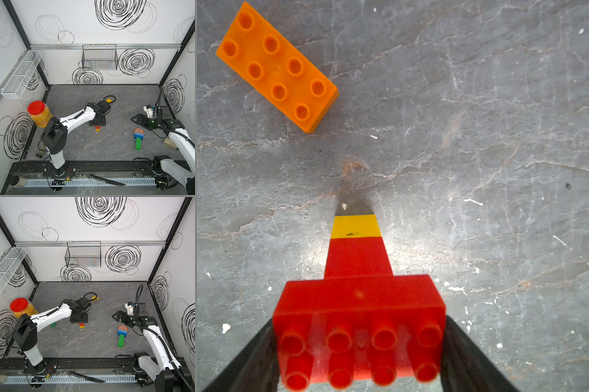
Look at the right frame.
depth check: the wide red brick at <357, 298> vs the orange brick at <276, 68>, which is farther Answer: The orange brick.
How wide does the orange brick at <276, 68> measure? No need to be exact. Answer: 3 centimeters.
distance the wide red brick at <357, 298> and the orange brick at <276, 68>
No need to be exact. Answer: 12 centimeters.
